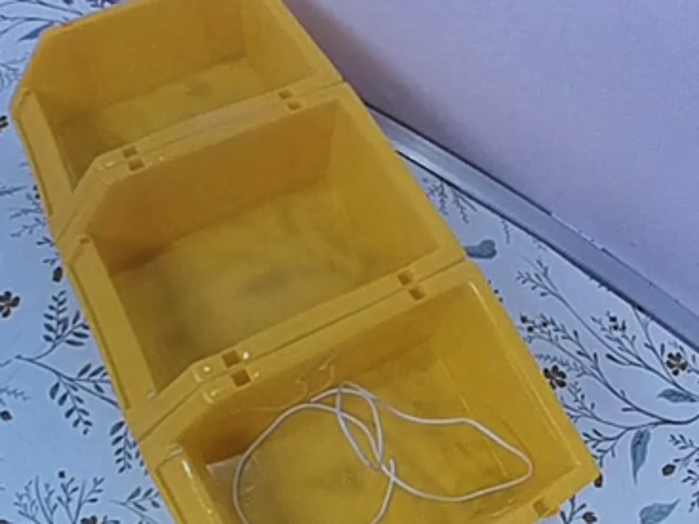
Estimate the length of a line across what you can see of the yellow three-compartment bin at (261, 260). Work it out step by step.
Real size ≈ 17.9 cm
Edges: (112, 377), (439, 217)
Apparent size = √((439 − 112)² + (377 − 217)²) = 364 px
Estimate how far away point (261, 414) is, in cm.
31.3
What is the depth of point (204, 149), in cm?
32.0
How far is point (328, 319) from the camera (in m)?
0.283
